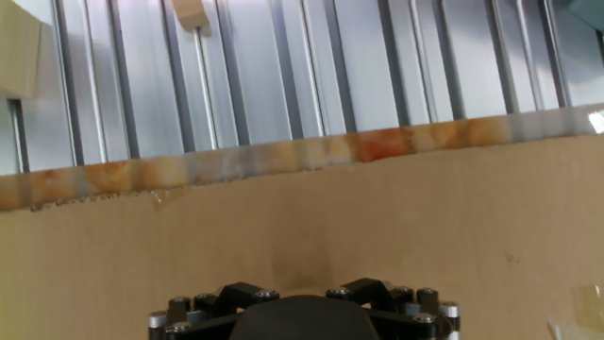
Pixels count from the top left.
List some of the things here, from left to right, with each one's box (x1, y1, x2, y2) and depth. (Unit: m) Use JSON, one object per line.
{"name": "brown cardboard sheet", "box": [0, 136, 604, 340], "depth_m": 0.304}
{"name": "wooden block", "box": [0, 0, 41, 99], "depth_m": 0.286}

